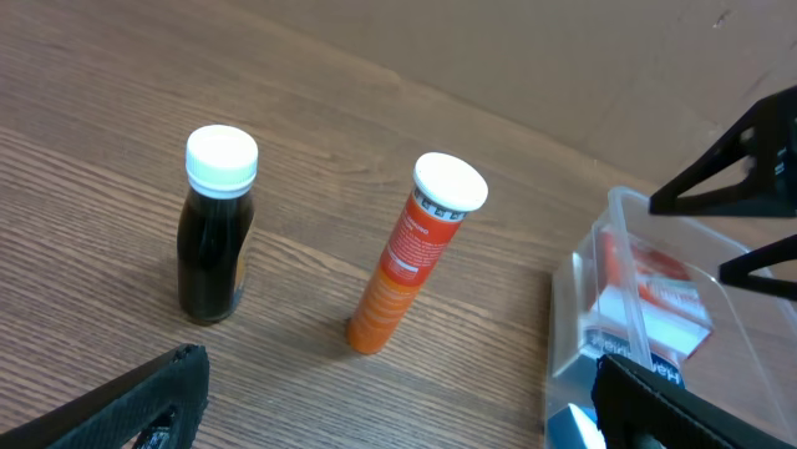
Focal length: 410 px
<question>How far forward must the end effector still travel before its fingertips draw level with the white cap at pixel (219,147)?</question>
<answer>approximately 10.0 centimetres</answer>
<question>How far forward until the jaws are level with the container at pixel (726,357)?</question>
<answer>approximately 21.3 centimetres</answer>
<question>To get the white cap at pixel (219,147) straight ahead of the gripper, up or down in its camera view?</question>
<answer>up</answer>
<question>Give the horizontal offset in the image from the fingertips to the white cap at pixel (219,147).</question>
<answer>7.7 centimetres to the left</answer>
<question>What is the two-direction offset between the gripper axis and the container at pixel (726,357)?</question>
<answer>30.7 centimetres to the right, 20.4 centimetres down</answer>
